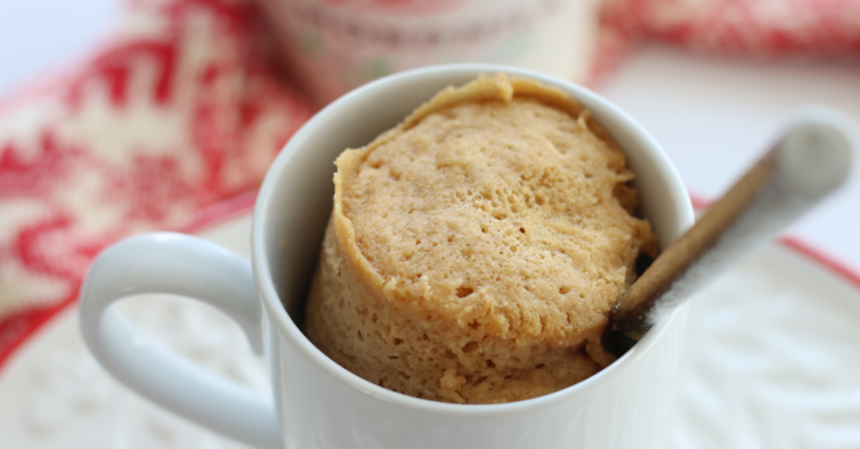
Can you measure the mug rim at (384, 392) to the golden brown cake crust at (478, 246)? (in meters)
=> 0.033 metres
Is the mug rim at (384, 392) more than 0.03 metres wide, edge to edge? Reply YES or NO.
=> YES
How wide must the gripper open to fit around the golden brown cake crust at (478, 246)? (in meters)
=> 0.065 metres
